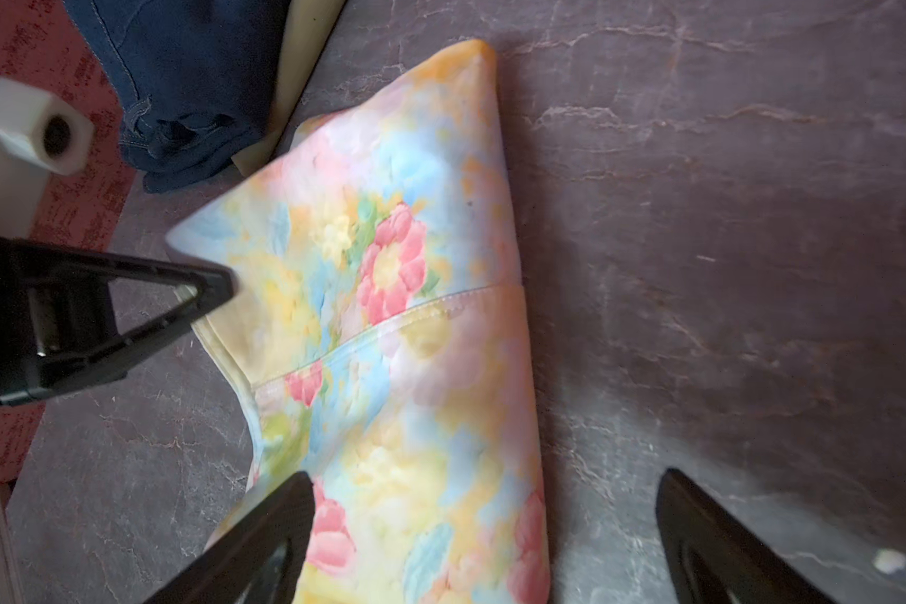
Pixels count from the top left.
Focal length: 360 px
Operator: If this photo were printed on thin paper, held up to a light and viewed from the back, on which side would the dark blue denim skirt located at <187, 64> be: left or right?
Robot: Right.
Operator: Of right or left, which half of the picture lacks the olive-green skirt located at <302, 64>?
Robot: Right.
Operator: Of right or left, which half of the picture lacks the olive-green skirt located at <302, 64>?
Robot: Right.
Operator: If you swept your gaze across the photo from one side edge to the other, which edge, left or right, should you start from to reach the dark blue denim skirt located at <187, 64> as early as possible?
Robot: Left.
